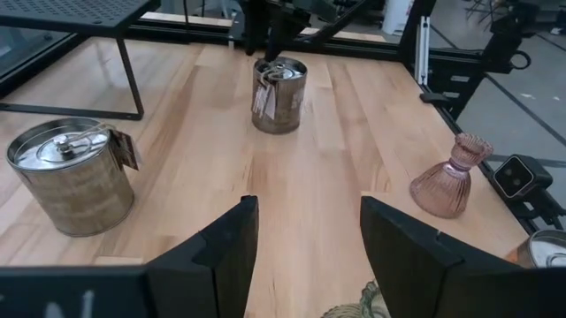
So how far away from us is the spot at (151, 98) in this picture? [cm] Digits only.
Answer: 47.5
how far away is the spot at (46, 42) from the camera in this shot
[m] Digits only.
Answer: 0.537
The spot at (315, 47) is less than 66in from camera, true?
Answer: Yes
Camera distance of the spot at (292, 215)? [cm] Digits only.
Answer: 32.6
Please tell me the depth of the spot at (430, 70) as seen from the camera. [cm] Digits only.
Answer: 70.6
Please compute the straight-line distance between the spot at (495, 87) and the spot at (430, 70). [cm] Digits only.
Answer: 258.6
